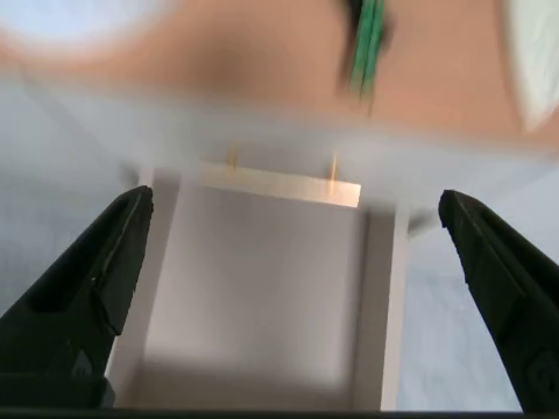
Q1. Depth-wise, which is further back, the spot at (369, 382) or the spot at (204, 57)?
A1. spot at (369, 382)

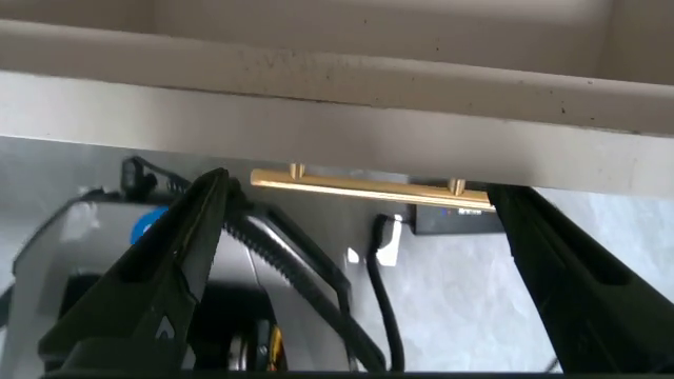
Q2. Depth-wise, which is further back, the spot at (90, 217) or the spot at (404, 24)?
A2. spot at (90, 217)

